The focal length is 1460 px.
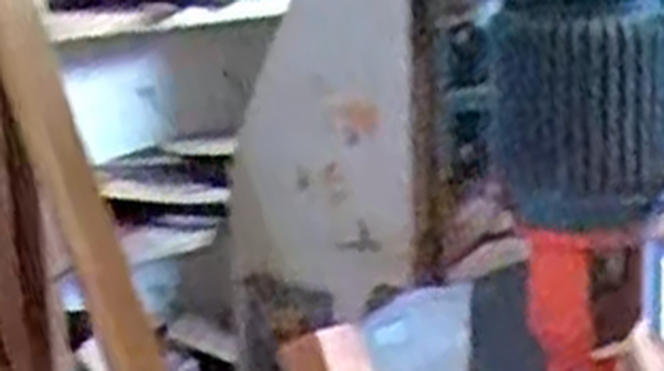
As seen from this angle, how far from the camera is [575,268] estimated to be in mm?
1255

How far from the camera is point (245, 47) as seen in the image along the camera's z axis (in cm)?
186.6

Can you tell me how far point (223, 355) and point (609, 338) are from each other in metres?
0.59

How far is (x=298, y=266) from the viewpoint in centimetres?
135.2

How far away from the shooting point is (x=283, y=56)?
143.2 centimetres

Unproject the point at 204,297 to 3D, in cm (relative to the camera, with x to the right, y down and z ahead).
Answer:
(-15.5, 13.7, 177.5)

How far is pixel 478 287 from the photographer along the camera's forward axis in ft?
4.89

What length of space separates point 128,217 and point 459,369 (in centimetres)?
40.3

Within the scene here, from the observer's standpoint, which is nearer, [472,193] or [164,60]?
[472,193]

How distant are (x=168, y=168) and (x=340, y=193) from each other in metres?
0.39

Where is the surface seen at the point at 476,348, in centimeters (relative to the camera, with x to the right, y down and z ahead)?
(14.8, 16.8, 151.8)

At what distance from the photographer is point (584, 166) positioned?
4.022 ft

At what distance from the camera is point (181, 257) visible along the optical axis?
1711 millimetres

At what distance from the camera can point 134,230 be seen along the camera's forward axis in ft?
5.27

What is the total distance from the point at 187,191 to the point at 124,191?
0.270 feet

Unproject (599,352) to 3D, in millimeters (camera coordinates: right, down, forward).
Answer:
(237, 149, 1319)

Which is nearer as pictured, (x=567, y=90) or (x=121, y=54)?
(x=567, y=90)

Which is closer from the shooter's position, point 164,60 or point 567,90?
point 567,90

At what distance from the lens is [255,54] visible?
1.89 m

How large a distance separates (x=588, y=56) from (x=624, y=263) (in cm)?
20.8

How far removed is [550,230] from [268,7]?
2.227 ft
